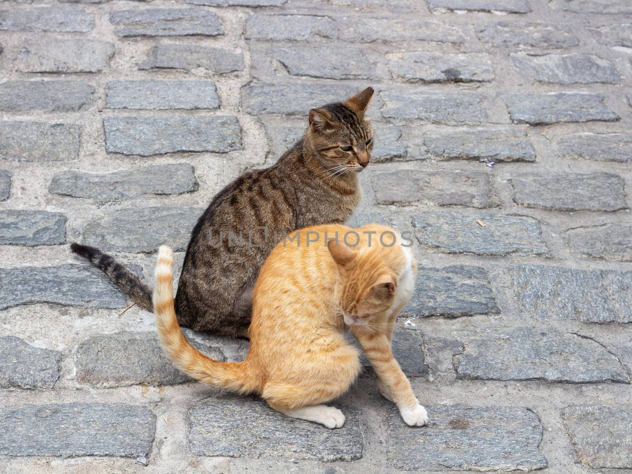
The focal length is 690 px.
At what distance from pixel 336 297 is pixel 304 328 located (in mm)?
204

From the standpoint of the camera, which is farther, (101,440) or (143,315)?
(143,315)

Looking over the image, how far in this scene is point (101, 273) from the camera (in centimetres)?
374

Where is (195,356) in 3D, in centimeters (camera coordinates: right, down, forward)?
(-53, 53, 303)

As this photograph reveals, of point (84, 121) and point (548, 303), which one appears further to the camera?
point (84, 121)

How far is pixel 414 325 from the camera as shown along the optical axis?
362 centimetres

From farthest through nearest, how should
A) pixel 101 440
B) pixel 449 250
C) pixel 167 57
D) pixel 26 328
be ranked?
pixel 167 57, pixel 449 250, pixel 26 328, pixel 101 440

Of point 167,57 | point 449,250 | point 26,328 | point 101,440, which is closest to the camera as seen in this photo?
point 101,440

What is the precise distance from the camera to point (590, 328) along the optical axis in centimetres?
363

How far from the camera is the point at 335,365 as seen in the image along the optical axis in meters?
3.05

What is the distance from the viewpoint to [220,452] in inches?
112

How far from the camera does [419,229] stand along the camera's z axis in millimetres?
4178

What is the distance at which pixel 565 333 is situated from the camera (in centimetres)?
358

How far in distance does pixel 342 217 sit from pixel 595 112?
244 centimetres

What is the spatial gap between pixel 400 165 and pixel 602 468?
2381 mm

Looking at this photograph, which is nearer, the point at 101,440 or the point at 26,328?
the point at 101,440

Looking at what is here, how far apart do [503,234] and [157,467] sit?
2451 mm

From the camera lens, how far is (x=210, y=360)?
121 inches

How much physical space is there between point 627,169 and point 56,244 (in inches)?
147

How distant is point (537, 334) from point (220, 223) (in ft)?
5.70

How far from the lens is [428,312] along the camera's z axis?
368 centimetres

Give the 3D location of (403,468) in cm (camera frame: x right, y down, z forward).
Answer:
(36, 96, 285)

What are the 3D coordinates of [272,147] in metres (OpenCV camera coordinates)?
(-0.30, -0.61, 4.68)
